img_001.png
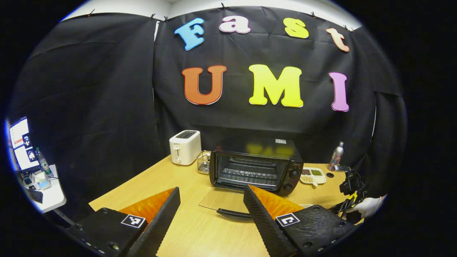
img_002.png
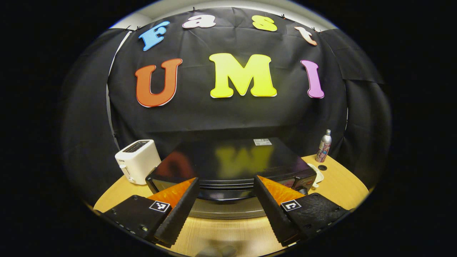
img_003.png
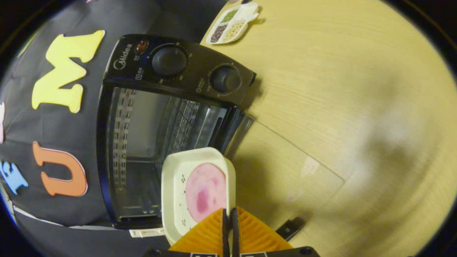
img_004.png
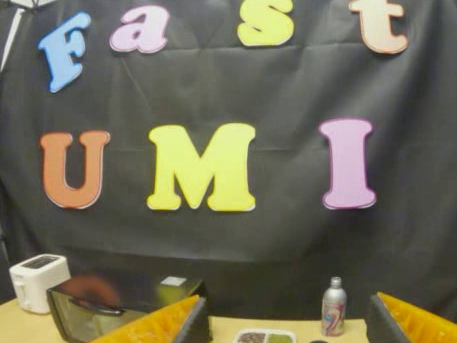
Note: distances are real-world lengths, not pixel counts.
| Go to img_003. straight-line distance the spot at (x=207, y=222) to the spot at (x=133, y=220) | 211 millimetres |
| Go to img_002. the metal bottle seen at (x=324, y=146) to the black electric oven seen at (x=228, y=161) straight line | 463 millimetres |
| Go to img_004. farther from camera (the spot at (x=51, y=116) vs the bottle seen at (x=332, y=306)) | the spot at (x=51, y=116) |
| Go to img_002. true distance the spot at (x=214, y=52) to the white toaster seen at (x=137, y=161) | 648 millimetres |
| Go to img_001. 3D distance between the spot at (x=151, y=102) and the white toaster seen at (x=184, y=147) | 483 millimetres |
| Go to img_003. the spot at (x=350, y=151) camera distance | 124 millimetres |
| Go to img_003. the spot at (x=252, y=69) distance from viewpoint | 254 millimetres |
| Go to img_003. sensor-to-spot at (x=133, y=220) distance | 201 millimetres |
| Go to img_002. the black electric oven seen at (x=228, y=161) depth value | 212 millimetres |
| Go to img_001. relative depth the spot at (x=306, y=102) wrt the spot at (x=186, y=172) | 125 millimetres |
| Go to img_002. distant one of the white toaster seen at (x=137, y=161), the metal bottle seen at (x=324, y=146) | the metal bottle |
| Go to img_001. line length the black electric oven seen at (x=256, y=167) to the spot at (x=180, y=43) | 1030 millimetres |
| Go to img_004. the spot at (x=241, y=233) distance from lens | 950 millimetres |
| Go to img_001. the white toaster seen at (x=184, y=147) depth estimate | 616 millimetres |
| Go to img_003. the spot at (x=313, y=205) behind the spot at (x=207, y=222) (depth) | 33 millimetres |
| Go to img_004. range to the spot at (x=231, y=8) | 1059 millimetres |
